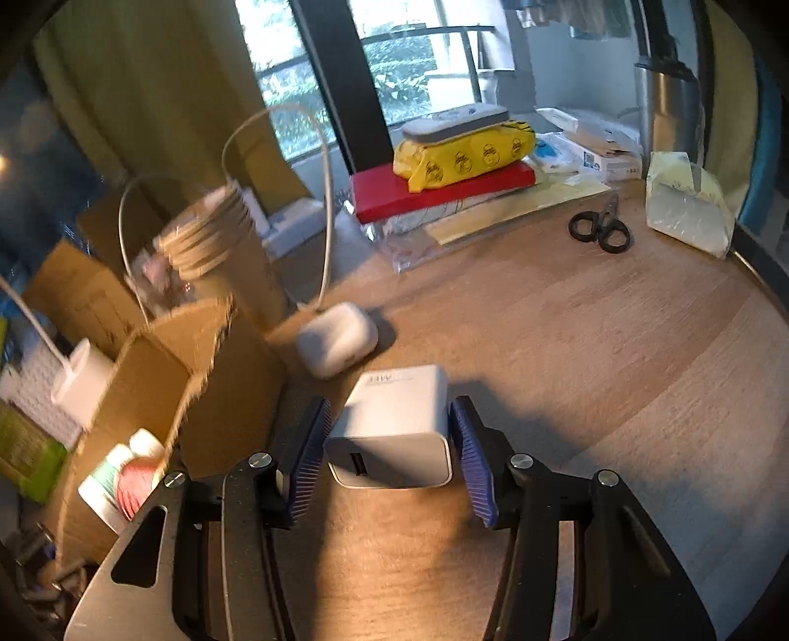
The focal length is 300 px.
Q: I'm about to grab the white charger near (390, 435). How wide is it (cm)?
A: roughly 4 cm
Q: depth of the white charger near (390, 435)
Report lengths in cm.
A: roughly 10 cm
